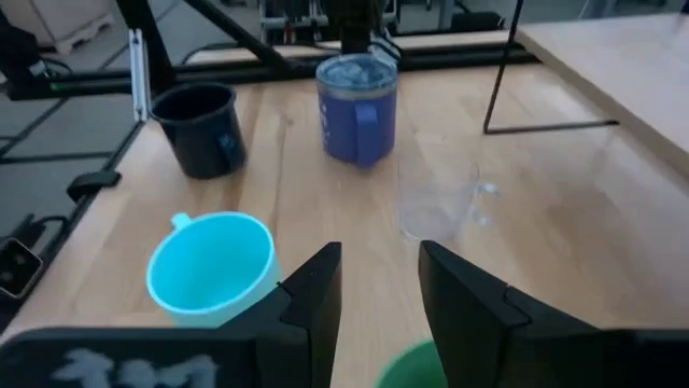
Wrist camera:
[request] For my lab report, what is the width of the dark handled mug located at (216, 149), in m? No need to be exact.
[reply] 0.08 m wide.
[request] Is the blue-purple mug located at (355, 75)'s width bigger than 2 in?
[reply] Yes
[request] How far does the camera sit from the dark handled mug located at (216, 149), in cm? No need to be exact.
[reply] Roughly 41 cm.
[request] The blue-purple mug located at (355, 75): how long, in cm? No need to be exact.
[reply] around 14 cm
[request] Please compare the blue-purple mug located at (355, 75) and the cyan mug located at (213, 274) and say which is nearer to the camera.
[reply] That would be the cyan mug.
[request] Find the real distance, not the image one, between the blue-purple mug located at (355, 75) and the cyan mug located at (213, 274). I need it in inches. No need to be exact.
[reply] About 11 in apart.
